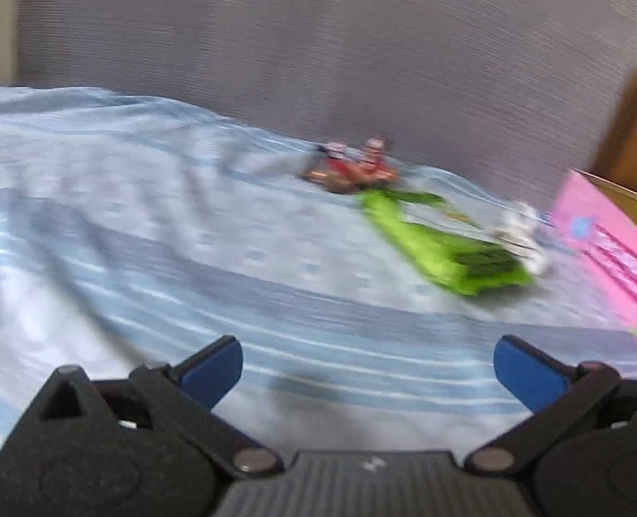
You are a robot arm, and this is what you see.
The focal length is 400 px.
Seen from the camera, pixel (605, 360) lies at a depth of 8.6 in.
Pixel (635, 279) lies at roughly 10.4 in from the camera.
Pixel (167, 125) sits 13.7 in from the camera.
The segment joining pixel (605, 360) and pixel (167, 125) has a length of 16.3 in.
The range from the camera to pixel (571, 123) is 15.1 in.
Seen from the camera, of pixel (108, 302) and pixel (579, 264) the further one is pixel (579, 264).
